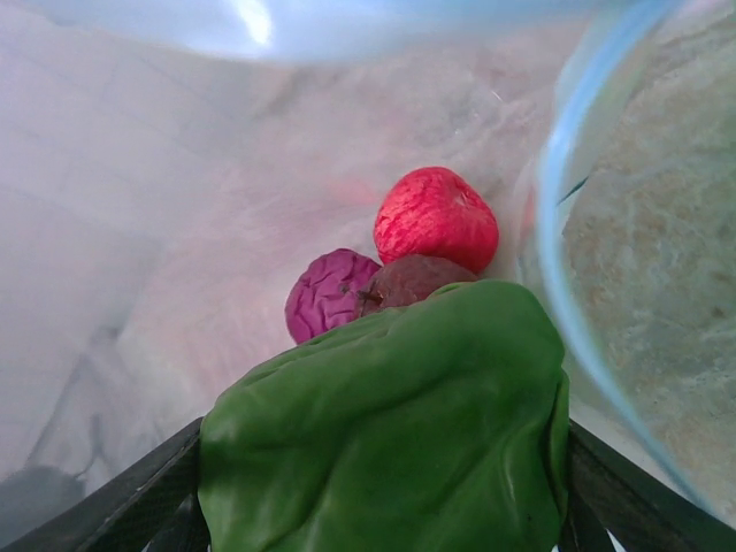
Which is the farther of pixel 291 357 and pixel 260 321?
pixel 260 321

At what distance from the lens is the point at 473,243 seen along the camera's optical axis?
0.250 m

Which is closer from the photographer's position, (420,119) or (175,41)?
(420,119)

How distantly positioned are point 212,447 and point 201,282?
442mm

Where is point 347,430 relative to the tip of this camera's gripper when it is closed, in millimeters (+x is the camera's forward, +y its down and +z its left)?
(-15, -7, 6)

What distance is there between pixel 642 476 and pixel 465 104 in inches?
12.65

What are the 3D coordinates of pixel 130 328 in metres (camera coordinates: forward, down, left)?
(0.563, 0.065, 0.304)

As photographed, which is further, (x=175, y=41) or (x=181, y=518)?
(x=175, y=41)

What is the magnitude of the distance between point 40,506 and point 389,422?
14.05 inches

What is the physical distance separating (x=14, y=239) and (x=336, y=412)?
593 mm

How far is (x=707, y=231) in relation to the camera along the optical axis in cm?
22.2

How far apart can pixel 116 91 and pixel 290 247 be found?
1.011 ft

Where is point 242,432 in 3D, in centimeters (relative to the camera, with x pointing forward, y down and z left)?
(7.9, 2.8, 2.3)

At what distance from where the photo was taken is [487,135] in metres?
0.322

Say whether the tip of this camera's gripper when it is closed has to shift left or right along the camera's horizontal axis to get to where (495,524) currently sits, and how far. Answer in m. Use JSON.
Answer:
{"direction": "right", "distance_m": 0.019}

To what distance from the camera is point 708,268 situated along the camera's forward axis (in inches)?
8.56

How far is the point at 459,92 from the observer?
34.9 cm

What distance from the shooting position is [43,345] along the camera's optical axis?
572mm

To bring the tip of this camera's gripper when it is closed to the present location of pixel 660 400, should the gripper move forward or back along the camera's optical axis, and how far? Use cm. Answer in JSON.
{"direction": "forward", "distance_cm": 11.8}

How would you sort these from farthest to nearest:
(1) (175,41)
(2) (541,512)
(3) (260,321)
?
(1) (175,41), (3) (260,321), (2) (541,512)

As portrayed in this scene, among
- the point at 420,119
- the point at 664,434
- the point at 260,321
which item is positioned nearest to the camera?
the point at 664,434

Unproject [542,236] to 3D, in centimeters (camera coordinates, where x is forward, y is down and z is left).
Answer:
(27.4, -2.5, -10.4)

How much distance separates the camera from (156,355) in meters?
0.504

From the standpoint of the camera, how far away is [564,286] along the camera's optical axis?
25.7 cm

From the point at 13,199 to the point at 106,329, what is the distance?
0.664ft

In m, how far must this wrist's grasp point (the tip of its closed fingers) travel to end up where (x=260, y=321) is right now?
0.334

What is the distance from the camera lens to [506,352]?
86mm
